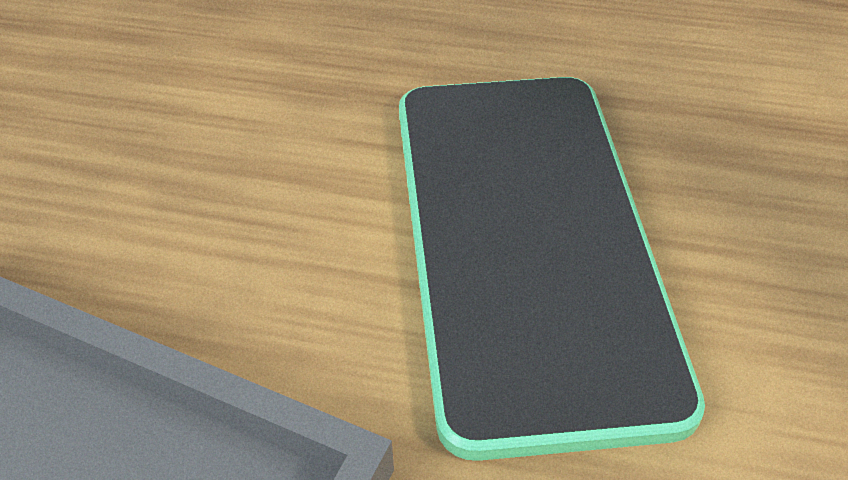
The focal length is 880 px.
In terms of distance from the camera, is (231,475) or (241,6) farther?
(241,6)

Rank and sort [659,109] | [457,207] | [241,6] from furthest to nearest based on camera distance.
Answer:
[241,6] > [659,109] > [457,207]

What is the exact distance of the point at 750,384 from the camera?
23.5cm

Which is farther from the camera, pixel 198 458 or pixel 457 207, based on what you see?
pixel 457 207

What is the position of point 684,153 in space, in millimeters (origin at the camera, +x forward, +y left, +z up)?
(295, -87, 29)

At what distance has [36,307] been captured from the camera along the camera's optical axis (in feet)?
0.773

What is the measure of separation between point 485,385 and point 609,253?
5.9 cm

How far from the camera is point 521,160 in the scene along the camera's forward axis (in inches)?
11.10

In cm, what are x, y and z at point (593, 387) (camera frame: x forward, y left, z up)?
(22.5, -4.3, -3.8)

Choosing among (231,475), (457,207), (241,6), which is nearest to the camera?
(231,475)

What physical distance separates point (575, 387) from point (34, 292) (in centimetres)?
14.7

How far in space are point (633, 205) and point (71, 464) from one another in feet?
0.568

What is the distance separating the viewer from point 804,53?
33.1 cm

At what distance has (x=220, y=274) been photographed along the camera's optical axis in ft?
0.860

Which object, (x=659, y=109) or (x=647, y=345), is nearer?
(x=647, y=345)

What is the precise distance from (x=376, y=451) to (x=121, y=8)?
0.770 ft

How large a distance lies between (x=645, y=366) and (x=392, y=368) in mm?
67

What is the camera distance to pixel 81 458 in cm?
21.9

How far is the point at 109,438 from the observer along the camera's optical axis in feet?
0.731

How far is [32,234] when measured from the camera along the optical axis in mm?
274

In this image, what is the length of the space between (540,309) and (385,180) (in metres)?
0.075

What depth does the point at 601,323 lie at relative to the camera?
239 millimetres

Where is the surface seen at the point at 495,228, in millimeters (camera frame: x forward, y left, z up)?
(262, -21, 3)
